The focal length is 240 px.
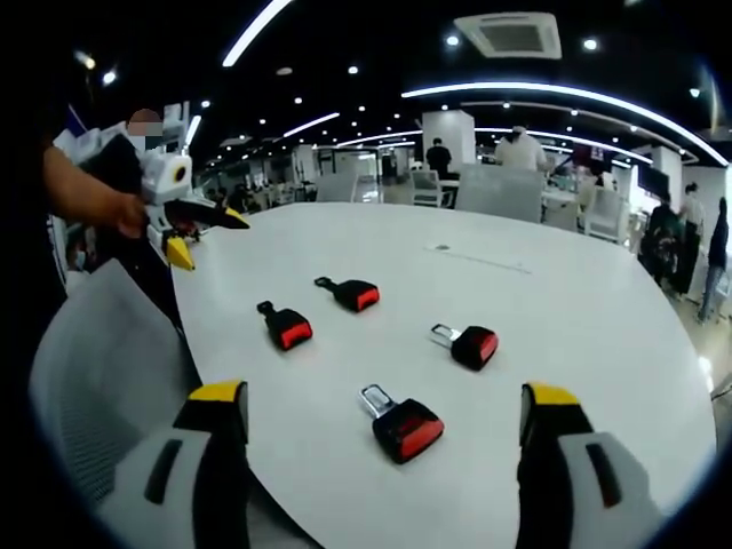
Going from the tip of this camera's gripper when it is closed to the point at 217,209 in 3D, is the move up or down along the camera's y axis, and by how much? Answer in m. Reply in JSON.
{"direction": "up", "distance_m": 0.168}

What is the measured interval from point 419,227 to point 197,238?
1.153 metres

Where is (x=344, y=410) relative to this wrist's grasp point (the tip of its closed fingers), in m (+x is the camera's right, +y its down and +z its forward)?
(-0.034, 0.069, 0.093)

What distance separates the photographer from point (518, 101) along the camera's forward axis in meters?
3.314

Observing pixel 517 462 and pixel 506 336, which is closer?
pixel 517 462

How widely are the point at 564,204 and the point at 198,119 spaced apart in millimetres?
5795

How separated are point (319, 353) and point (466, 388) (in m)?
0.184

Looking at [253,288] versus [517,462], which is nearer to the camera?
[517,462]

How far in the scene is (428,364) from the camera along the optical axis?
10.61 inches

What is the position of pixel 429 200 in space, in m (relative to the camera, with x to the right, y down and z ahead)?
(0.802, -1.170, 3.340)

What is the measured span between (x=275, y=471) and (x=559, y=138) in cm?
749.0

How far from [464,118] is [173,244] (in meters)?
5.919

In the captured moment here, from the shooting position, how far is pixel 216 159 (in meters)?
5.008

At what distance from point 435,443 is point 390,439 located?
0.152 ft

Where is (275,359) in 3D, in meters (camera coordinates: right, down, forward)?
(-0.131, 0.104, 0.287)

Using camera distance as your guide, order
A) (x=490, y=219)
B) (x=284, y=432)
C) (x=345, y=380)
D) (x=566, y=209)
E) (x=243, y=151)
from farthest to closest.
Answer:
(x=243, y=151) → (x=566, y=209) → (x=490, y=219) → (x=345, y=380) → (x=284, y=432)

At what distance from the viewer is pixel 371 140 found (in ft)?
19.349

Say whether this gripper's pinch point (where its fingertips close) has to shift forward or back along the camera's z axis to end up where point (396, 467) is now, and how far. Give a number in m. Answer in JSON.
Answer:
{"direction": "forward", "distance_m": 0.033}

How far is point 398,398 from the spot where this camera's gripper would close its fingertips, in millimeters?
121

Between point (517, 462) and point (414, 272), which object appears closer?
point (517, 462)

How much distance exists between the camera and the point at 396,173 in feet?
19.814

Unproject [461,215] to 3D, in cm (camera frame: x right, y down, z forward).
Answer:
(40.3, -30.2, 104.5)

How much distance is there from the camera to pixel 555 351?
9.86 inches

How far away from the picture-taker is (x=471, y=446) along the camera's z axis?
0.166m

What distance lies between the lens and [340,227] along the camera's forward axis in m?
0.929

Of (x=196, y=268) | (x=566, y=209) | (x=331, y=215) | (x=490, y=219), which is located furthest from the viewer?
(x=566, y=209)

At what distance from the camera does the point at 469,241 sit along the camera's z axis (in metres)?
0.679
